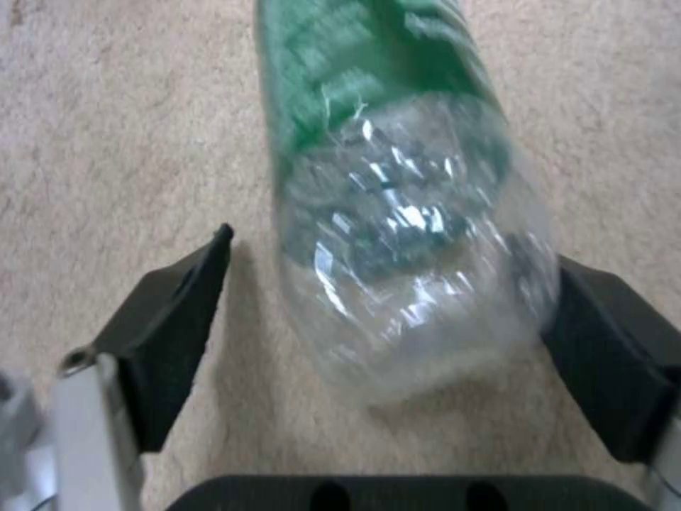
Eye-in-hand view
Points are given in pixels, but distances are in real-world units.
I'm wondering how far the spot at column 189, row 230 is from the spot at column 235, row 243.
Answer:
about 20 mm
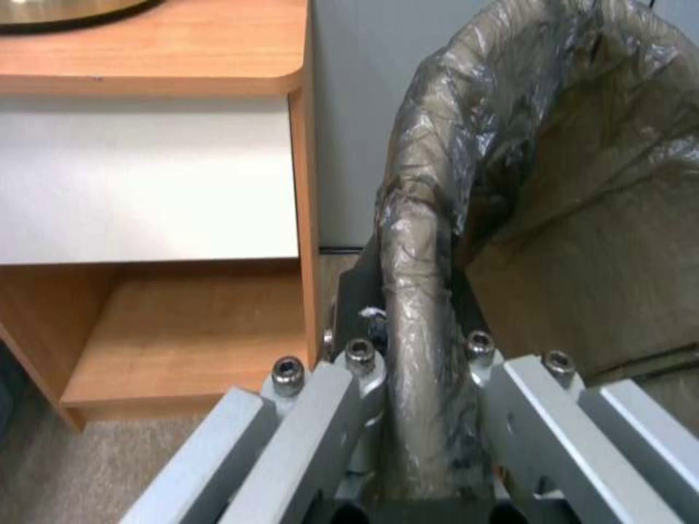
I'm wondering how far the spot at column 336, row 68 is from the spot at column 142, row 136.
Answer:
about 361 mm
